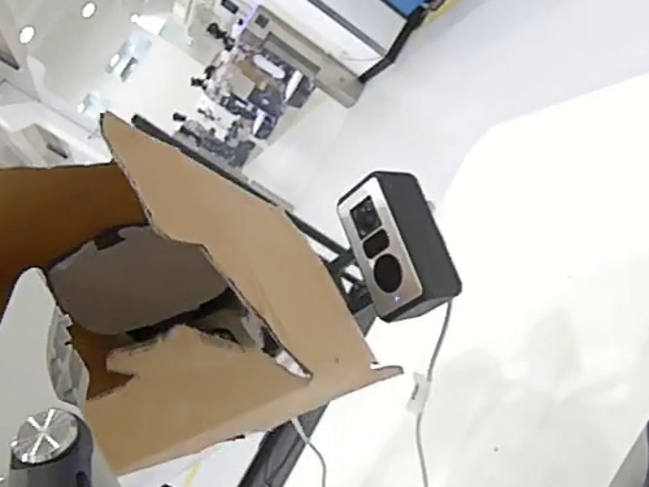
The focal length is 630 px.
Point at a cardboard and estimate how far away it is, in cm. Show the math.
Location: (177, 395)
Endpoints: (53, 168), (177, 455)
Size in the image = √((177 − 53)² + (455 − 168)²) = 313 px
Real size ≈ 8.4 cm
Distance = focal length × real size ÷ size in the image = 630 × 8.4 ÷ 313 = 16.9 cm
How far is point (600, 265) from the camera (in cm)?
43.3
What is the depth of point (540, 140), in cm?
61.5
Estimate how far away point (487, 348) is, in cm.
49.7
